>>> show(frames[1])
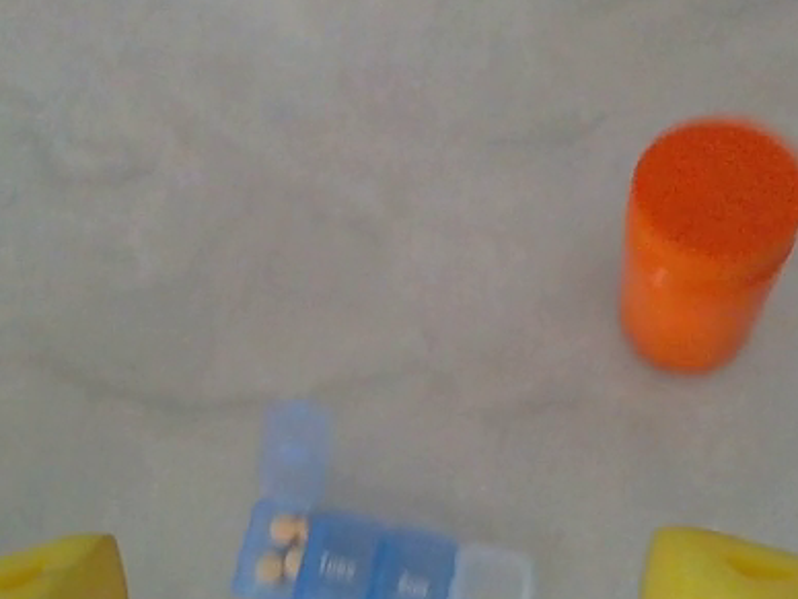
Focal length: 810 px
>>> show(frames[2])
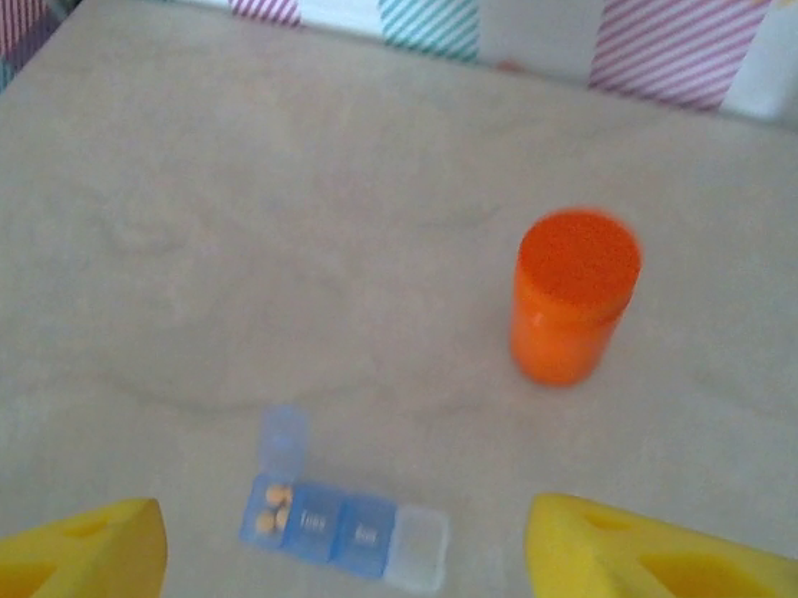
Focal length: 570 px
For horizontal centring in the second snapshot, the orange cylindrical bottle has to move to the left.
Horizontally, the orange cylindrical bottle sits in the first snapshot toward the right.
